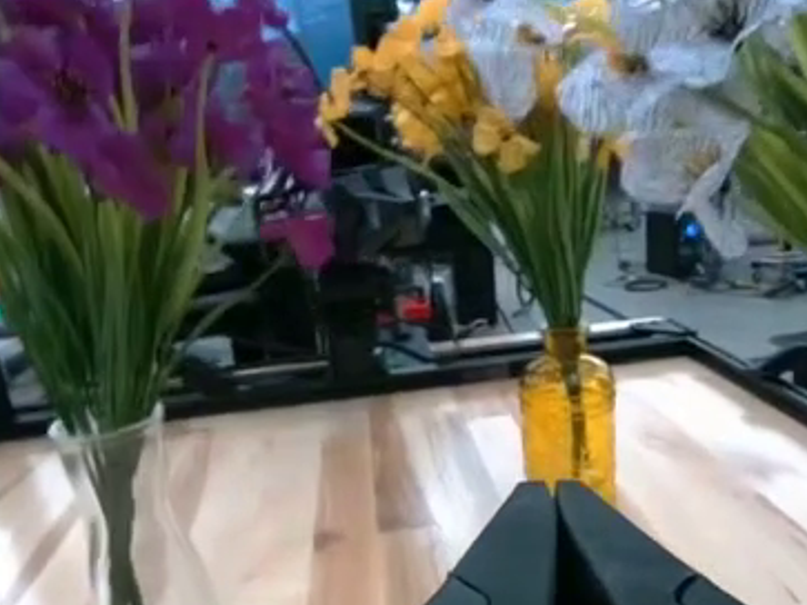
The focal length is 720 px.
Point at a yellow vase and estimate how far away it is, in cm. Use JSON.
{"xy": [570, 388], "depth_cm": 50.5}
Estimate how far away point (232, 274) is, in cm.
108.7
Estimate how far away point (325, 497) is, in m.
0.597
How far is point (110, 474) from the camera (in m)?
0.322
